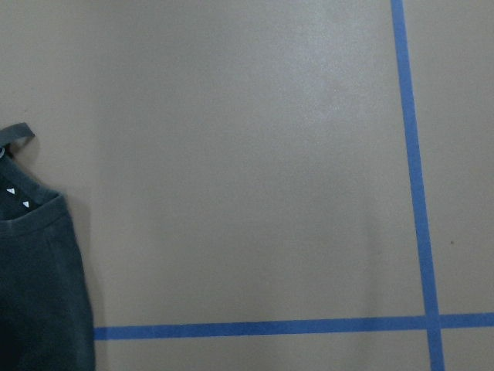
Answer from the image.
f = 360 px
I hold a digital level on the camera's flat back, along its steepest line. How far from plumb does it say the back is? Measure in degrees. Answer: 80
